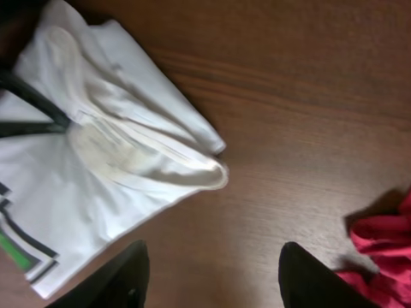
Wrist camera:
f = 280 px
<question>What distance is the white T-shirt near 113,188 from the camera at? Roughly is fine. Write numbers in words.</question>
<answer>Eleven inches.</answer>
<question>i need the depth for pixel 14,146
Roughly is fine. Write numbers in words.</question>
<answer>Ten inches.</answer>
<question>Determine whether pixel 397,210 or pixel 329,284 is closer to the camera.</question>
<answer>Pixel 329,284.</answer>
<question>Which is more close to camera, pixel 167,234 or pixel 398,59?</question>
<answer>Pixel 398,59.</answer>
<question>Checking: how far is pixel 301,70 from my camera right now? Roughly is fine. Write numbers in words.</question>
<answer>Ten inches.</answer>
